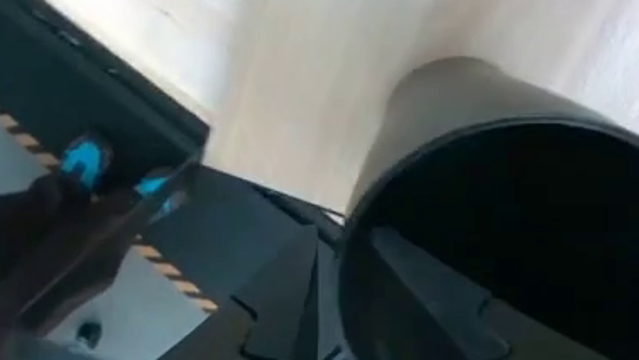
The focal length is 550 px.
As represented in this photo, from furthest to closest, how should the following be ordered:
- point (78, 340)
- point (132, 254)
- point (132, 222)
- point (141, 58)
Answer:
1. point (78, 340)
2. point (132, 254)
3. point (132, 222)
4. point (141, 58)

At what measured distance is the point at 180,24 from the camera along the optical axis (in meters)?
0.28

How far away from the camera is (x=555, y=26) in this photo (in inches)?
8.34

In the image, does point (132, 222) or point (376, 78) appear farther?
point (132, 222)

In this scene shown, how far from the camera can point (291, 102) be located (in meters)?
0.23

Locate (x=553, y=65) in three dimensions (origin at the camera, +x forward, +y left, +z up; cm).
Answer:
(21.7, -9.2, 4.5)

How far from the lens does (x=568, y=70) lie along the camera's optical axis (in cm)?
21.7

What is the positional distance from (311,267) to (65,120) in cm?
122.4

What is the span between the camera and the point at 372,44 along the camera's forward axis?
8.74 inches

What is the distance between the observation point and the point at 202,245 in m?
1.25

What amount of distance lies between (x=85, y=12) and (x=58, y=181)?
0.97 m

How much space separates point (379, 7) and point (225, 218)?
1033 millimetres

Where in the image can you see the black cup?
[541, 225]

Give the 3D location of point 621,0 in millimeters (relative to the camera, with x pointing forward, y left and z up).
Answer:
(206, -113, 67)

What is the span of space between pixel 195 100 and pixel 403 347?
0.739 feet

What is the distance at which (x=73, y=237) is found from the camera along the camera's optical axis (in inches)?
40.82

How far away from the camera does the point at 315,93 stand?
9.13 inches

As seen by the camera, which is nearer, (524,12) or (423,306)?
(423,306)
